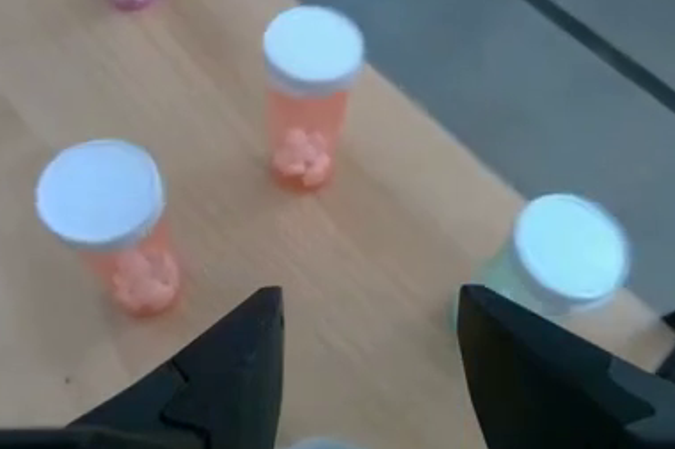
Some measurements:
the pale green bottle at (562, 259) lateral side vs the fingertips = right
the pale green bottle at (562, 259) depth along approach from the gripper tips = 0.8 inches
